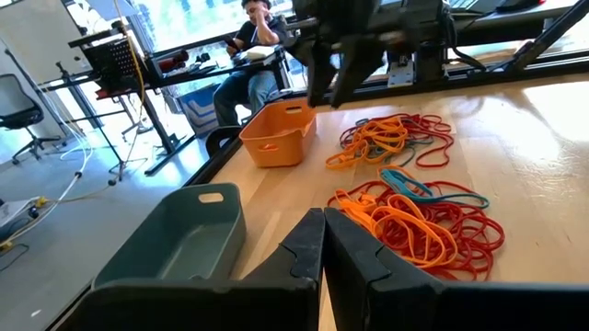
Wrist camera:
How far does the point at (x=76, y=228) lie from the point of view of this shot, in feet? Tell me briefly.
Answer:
The depth is 7.0 ft.
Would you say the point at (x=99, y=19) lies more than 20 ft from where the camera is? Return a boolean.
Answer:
False
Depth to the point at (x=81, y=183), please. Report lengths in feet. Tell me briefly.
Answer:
The point at (x=81, y=183) sits about 9.3 ft away.
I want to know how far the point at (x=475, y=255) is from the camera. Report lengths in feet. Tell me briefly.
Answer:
0.8 ft.
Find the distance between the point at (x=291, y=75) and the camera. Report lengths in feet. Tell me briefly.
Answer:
The depth is 7.3 ft.
